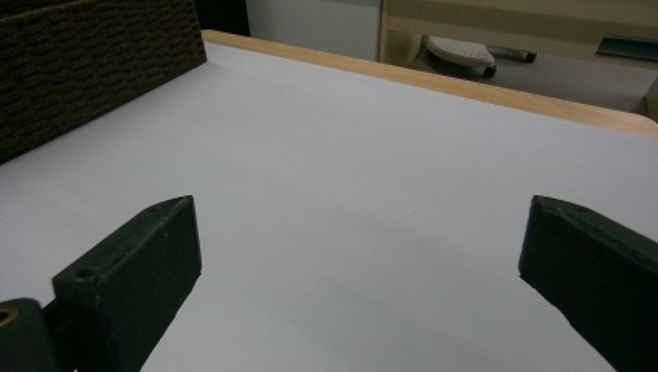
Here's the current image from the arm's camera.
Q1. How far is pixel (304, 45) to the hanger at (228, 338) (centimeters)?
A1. No hanger in view.

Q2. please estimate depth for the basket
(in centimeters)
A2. 38 cm.

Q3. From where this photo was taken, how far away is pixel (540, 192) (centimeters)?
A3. 30 cm.

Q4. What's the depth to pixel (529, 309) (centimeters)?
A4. 22 cm.

